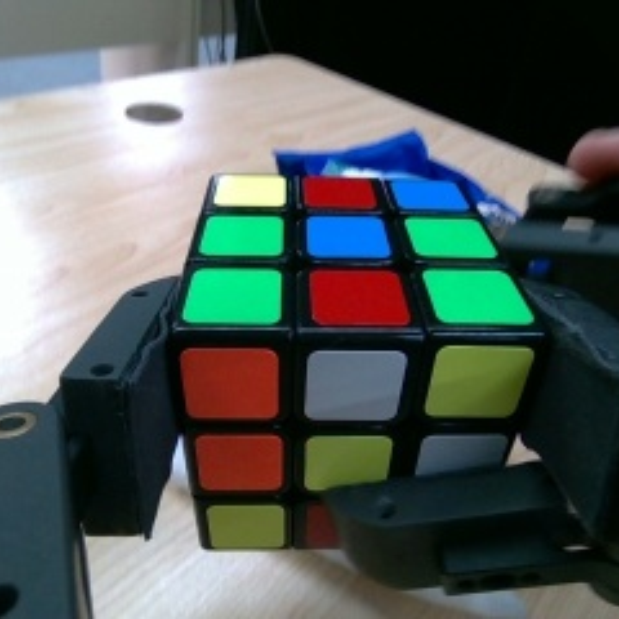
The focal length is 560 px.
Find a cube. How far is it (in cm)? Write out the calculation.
Location: (357, 375)
Endpoints: (168, 361), (540, 361)
Apparent size = 540 - 168 = 372 px
Real size ≈ 5.3 cm
Depth = focal length × real size / apparent size = 560 × 5.3 / 372 = 8.0 cm
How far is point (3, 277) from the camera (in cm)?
28.9
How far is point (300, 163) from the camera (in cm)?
38.2
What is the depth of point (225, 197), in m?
0.107
